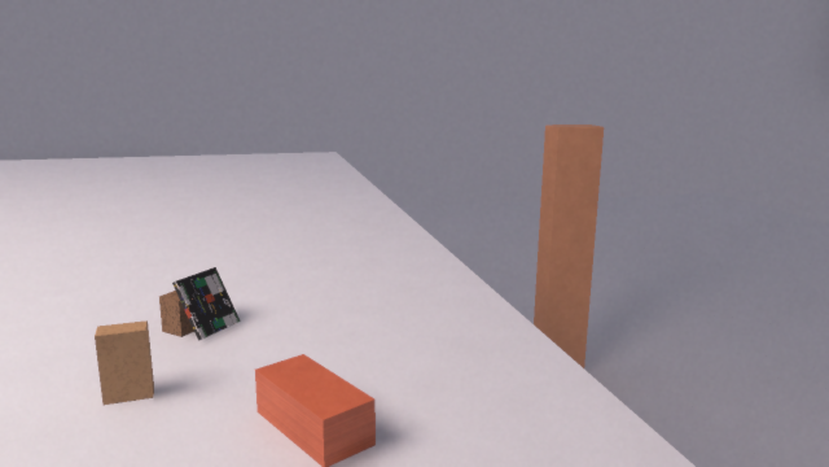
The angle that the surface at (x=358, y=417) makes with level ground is 90 degrees.
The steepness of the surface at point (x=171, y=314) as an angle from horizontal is 90 degrees.
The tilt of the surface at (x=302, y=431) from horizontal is 90 degrees.
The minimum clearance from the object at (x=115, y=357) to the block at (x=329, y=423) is 0.10 m.
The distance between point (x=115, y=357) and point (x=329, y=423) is 0.22 m.
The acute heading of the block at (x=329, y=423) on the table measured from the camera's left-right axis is 49 degrees.
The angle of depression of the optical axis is 15 degrees.
